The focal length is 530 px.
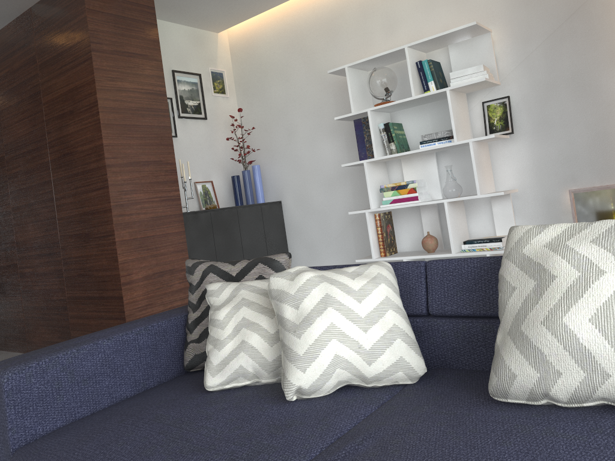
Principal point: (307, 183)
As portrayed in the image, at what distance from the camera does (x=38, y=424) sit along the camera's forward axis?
1.50 m

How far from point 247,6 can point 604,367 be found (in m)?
3.98

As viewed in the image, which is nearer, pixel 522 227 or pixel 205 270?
pixel 522 227

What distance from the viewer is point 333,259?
14.6 feet

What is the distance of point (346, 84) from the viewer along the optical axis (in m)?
4.27

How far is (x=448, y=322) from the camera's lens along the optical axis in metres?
1.54

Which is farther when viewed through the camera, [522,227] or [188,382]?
[188,382]

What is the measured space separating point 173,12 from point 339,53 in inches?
54.9

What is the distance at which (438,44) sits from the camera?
143 inches

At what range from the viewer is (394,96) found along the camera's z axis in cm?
401

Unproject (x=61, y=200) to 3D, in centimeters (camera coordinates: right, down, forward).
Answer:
(-173, 12, 373)

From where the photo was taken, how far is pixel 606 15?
314 cm

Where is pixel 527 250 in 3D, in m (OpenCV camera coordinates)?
(0.55, 0.17, 1.32)

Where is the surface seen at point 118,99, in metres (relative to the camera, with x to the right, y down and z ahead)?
(-1.25, -0.56, 3.51)

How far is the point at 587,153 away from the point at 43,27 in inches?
147

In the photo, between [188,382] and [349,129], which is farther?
[349,129]

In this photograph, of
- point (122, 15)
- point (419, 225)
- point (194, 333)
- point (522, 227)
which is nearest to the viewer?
point (522, 227)

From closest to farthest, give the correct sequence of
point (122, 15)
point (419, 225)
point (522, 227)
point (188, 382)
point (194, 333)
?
point (522, 227) < point (188, 382) < point (194, 333) < point (122, 15) < point (419, 225)

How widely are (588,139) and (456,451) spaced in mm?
2752

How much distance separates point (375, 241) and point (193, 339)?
7.26ft

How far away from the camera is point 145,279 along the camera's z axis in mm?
3476

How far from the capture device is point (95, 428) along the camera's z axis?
4.67 ft

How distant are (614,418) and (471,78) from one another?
2.65m
